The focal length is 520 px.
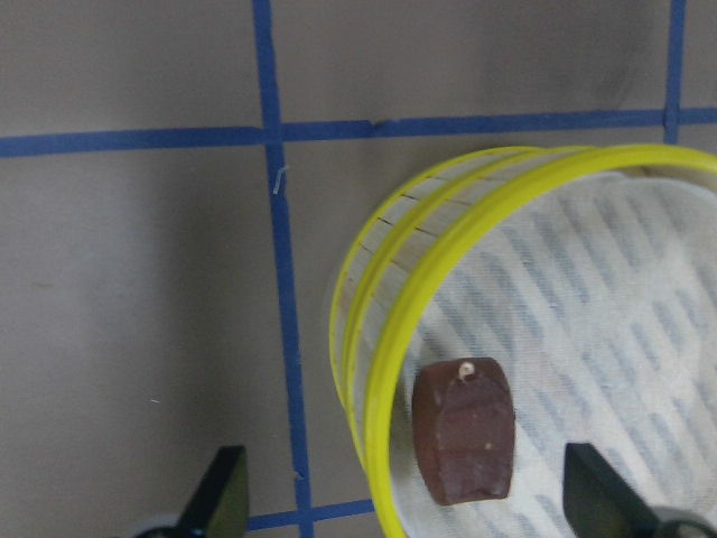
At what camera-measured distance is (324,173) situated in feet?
0.959

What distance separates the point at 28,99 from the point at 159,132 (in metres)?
0.064

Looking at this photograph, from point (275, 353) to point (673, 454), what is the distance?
0.224m

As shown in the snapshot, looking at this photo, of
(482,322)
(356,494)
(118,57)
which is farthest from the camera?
(356,494)

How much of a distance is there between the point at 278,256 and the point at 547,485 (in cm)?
18.8

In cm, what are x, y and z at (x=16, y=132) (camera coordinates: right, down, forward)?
(-17.7, -6.9, 26.2)

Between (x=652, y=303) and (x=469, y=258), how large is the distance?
9.7 cm

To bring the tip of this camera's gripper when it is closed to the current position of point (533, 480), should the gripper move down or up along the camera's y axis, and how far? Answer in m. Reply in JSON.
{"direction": "down", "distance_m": 0.048}

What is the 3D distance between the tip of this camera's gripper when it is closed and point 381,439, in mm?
47

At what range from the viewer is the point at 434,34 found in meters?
0.287

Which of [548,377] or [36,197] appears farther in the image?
[36,197]

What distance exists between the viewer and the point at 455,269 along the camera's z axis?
22.8 centimetres

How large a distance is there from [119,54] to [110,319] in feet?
0.464

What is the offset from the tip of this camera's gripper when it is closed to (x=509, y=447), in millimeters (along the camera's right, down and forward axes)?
(47, 15, 50)

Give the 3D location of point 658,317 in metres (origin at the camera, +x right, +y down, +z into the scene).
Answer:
(0.143, 0.024, 0.251)

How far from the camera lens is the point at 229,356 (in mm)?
305

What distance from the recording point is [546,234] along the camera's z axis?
0.233 meters

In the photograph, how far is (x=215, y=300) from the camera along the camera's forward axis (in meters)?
0.297

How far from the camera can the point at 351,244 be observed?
0.995 feet

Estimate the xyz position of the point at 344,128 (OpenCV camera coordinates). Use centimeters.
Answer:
(-1.1, -7.8, 28.9)

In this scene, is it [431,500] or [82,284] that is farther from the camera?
[82,284]

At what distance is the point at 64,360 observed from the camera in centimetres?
29.0

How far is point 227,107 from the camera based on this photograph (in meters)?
0.277

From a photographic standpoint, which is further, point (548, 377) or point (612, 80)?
point (612, 80)

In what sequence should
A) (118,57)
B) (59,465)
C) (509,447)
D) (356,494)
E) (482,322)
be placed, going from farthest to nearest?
(356,494) → (59,465) → (118,57) → (482,322) → (509,447)

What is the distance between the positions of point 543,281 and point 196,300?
187 millimetres

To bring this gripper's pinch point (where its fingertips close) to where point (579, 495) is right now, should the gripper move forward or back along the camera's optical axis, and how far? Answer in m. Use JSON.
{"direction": "back", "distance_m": 0.025}
